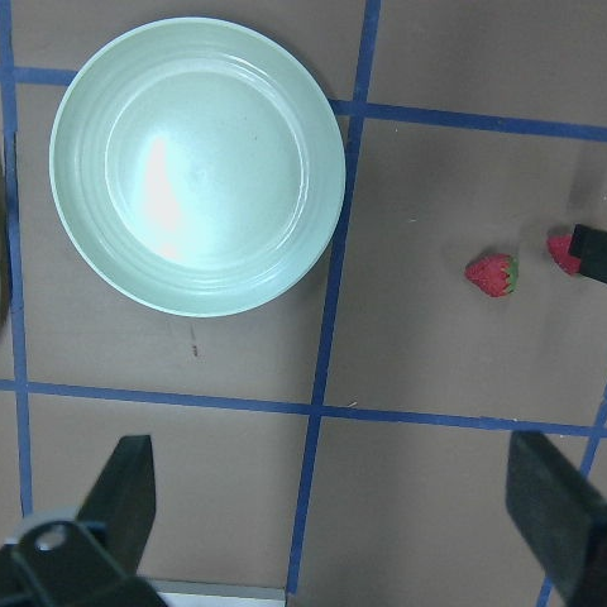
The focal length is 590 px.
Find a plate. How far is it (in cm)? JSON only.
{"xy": [197, 166], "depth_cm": 41.5}
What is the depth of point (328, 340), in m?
0.467
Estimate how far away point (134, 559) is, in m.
0.126
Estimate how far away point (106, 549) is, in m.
0.108
